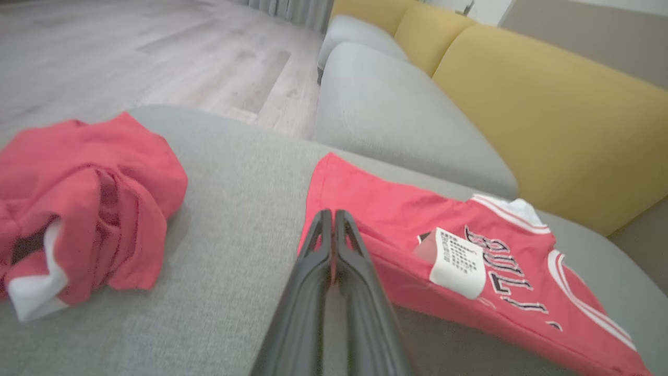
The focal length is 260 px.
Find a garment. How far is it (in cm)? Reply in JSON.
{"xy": [386, 208], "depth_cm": 34.1}
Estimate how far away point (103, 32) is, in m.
1.32
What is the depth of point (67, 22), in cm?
127.8
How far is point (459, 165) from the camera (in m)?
0.65
